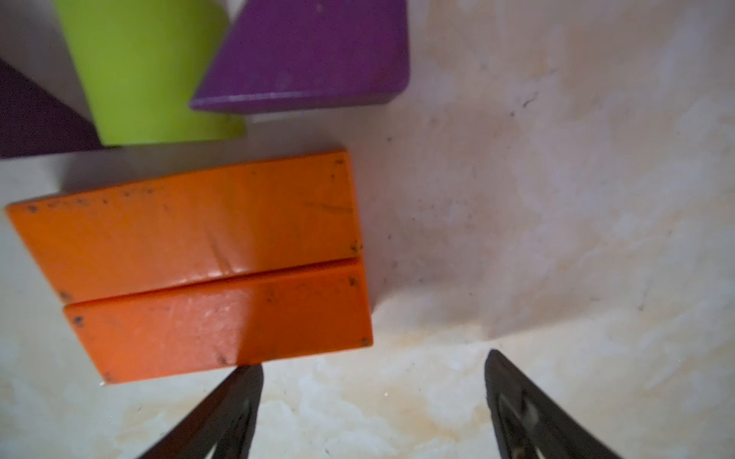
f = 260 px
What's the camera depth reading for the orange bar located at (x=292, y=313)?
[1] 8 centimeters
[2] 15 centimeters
[1] 8 centimeters
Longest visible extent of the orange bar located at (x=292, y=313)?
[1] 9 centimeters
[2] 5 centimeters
[1] 9 centimeters
